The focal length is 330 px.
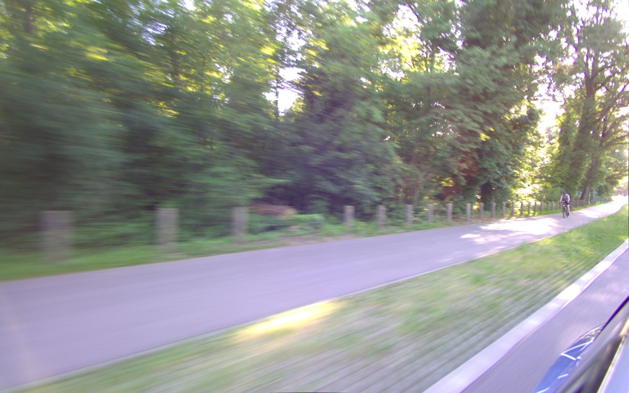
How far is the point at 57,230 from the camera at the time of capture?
6469 mm

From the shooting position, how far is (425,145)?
1715 centimetres

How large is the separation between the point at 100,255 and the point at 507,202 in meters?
21.9

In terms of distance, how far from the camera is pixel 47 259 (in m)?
5.47

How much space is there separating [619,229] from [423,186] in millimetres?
7935

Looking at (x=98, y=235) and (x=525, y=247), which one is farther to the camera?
(x=525, y=247)

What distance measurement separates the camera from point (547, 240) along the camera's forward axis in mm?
10004

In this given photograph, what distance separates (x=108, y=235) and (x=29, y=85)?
290cm

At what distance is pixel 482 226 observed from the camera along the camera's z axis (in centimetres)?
1323

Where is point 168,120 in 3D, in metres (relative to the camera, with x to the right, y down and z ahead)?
(-3.85, -1.89, 8.85)

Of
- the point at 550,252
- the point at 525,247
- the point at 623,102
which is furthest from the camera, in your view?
the point at 623,102

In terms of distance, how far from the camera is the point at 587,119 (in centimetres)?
2752

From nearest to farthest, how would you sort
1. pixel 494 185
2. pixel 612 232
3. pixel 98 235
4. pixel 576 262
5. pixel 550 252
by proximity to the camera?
pixel 98 235
pixel 576 262
pixel 550 252
pixel 612 232
pixel 494 185

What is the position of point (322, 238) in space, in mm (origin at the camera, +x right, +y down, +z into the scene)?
(341, 1194, 8820)

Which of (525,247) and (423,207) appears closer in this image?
(525,247)

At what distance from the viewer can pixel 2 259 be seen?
213 inches

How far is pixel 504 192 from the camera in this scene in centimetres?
2117

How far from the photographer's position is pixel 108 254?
599cm

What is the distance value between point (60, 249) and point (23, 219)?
1.50 m

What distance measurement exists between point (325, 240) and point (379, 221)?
9.81ft

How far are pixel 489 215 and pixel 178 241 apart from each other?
1604 cm

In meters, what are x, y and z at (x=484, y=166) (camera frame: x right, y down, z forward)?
(9.08, -1.34, 16.97)

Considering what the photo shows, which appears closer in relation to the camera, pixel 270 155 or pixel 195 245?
pixel 195 245
